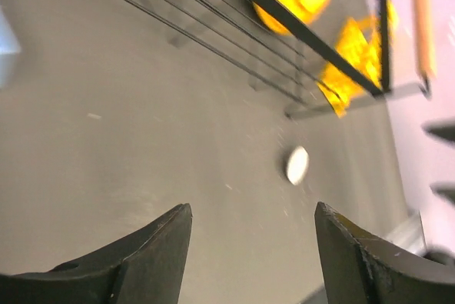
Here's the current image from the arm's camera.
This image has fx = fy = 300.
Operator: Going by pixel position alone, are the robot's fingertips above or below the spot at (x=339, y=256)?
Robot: above
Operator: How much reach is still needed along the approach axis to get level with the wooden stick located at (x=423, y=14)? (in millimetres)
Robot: approximately 306 millimetres
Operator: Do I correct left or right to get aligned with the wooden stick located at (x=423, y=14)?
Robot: right
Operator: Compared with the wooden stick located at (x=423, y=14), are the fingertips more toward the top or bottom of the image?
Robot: bottom
